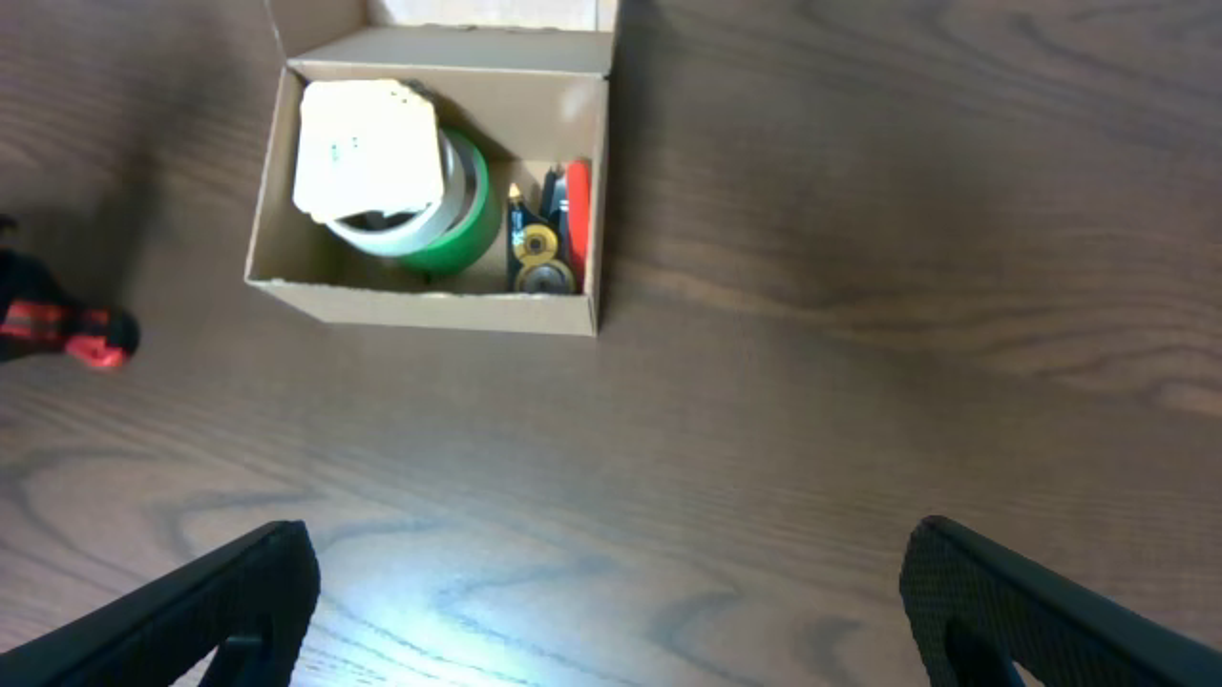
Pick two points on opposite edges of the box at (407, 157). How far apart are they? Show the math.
True size: about 19.3 cm
Edge pixels: (268, 148), (606, 170)
Apparent size = sqrt((606 - 268)^2 + (170 - 148)^2) = 339 px
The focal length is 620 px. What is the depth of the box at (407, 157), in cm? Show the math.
Depth = focal length * true size / apparent size = 620 * 19.3 / 339 = 35.3 cm
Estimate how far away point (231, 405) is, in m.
0.420
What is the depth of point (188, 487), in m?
0.409
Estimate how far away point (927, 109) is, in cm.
46.2
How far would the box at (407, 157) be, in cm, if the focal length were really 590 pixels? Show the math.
Depth = focal length * true size / apparent size = 590 * 19.3 / 339 = 33.6 cm
